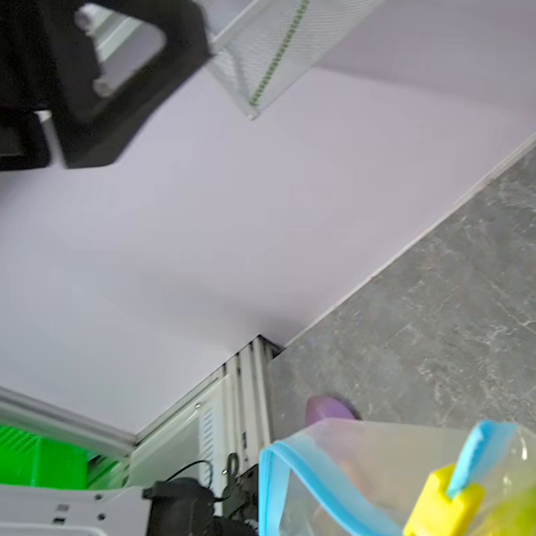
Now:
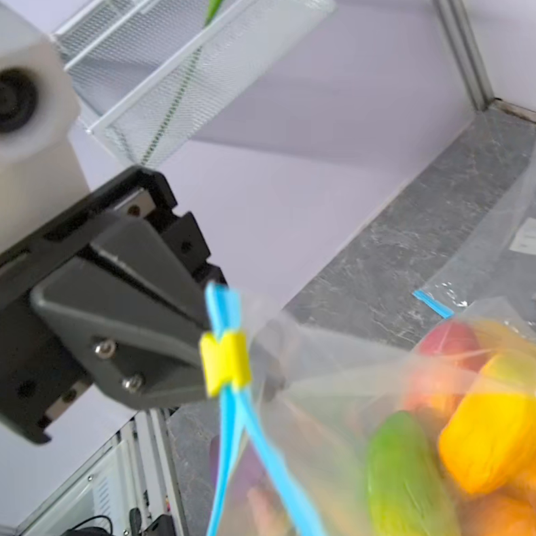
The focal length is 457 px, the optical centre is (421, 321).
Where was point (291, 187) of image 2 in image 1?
[413, 127]
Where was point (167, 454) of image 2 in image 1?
[266, 400]
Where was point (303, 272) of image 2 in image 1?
[415, 225]
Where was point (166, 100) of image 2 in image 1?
[284, 20]
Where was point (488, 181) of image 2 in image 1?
out of view
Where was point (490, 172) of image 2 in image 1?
out of view
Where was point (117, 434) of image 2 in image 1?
[223, 366]
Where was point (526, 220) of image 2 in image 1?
out of view
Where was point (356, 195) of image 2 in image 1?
[486, 141]
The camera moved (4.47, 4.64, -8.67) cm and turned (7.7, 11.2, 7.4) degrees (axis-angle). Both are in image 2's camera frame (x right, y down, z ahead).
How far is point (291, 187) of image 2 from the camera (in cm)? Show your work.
Match in image 1: (413, 127)
Lens distortion: small, but non-square pixels can throw off triangulation
Depth ≈ 69.1 cm
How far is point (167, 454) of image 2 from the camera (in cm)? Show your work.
Match in image 1: (266, 400)
Lens distortion: small, but non-square pixels can throw off triangulation
Depth ≈ 65.8 cm
